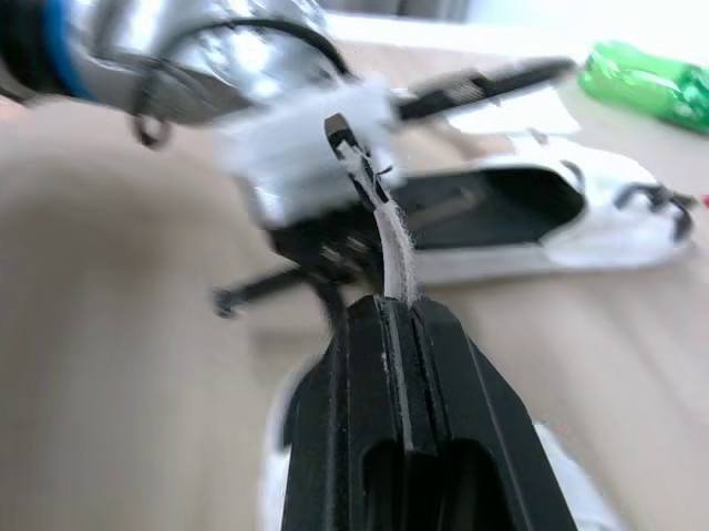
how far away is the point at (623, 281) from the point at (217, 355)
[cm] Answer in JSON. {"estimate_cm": 25.9}
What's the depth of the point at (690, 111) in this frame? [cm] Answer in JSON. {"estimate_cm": 47.1}
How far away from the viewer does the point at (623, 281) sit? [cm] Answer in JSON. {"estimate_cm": 28.8}
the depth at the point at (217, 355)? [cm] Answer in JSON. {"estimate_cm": 20.5}
